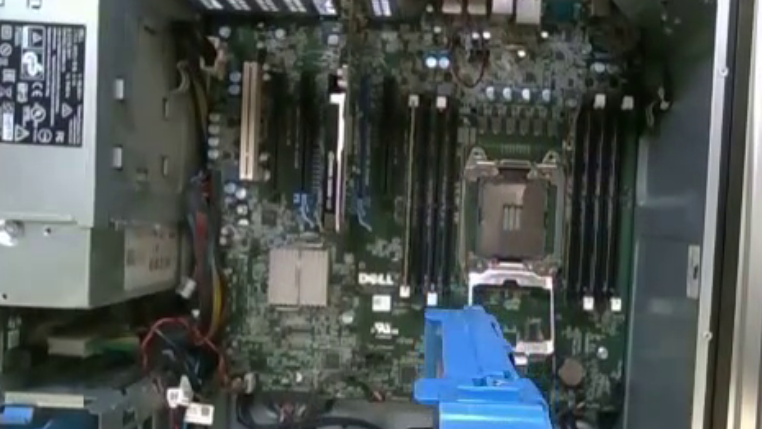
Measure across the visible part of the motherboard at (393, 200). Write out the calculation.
True size ~ 30.8 cm
Opposite edges: (223, 195), (631, 207)
Apparent size = sqrt((631 - 223)**2 + (207 - 195)**2) = 408 px
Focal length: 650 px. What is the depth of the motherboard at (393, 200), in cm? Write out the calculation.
Depth = focal length * true size / apparent size = 650 * 30.8 / 408 = 49.1 cm
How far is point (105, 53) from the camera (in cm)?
35.2
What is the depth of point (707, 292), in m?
0.348
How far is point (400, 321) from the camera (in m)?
0.499
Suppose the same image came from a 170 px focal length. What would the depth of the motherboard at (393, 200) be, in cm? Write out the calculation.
Depth = focal length * true size / apparent size = 170 * 30.8 / 408 = 12.8 cm
